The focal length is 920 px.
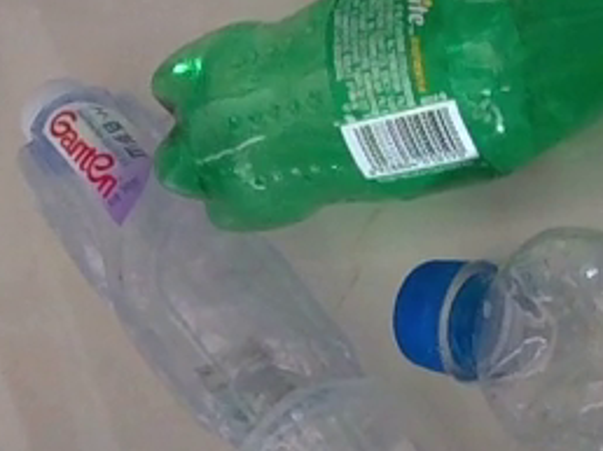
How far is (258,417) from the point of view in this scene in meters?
0.254

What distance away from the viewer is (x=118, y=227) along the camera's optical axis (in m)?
0.298

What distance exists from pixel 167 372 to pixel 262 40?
0.346ft

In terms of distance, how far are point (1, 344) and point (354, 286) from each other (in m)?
0.221

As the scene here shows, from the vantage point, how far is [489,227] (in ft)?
0.876

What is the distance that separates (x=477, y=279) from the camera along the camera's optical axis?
0.233m

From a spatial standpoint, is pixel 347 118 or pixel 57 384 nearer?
pixel 347 118

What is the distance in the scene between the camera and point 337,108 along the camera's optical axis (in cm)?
23.1

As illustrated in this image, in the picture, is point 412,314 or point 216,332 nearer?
point 412,314

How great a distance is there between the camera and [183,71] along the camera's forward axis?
26.8 cm

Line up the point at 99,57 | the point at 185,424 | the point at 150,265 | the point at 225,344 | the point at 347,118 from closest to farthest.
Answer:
the point at 347,118 → the point at 225,344 → the point at 150,265 → the point at 185,424 → the point at 99,57

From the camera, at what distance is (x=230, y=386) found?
0.862 ft

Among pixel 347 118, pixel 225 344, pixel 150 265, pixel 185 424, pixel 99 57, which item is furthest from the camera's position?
pixel 99 57

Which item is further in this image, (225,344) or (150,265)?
(150,265)

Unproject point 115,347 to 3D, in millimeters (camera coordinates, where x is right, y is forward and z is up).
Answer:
(-78, 379, -51)

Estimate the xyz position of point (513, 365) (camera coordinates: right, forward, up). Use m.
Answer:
(0.047, 0.207, -0.032)

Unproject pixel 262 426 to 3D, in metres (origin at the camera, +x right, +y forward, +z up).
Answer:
(-0.011, 0.248, -0.055)

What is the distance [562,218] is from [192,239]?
11.1cm

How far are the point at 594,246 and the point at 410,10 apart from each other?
7.0 cm

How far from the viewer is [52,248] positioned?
41.8 cm

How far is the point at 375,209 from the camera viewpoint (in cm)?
29.5

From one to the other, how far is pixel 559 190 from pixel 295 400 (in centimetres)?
9.2

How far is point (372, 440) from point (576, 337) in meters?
0.056
